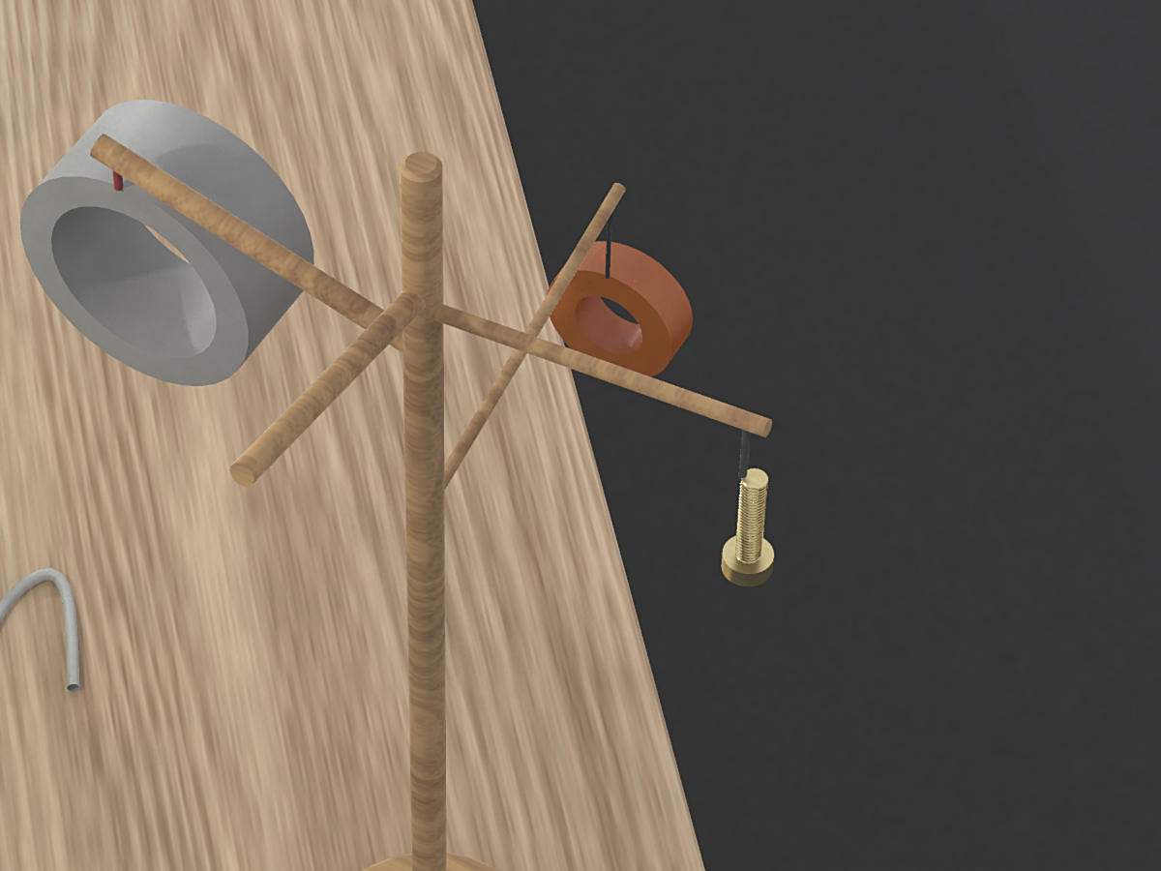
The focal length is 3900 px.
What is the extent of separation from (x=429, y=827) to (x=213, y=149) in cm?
33.9

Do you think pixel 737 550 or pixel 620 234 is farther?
pixel 620 234

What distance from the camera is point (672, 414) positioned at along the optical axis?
9.809 ft

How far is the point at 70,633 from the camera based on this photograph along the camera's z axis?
6.138 ft

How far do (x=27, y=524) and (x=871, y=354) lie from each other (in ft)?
4.017

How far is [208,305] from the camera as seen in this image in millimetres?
1553

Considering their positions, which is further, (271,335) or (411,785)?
(271,335)

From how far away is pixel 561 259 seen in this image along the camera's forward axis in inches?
121.77

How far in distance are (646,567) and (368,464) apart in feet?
3.136

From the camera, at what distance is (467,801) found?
1.819m

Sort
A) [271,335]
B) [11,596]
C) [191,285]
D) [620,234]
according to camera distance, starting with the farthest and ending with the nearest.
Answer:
[620,234] → [271,335] → [11,596] → [191,285]

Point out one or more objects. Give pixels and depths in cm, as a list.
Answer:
- bolt [749,542]: 142.3 cm

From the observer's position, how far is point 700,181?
10.344 feet

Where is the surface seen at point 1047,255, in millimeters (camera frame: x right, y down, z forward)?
(372, -143, 3108)

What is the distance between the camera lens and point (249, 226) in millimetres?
1452

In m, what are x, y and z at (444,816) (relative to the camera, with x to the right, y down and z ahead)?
(-0.058, 0.163, 1.670)

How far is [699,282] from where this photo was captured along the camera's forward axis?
3.081m

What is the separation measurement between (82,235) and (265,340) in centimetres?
46.7
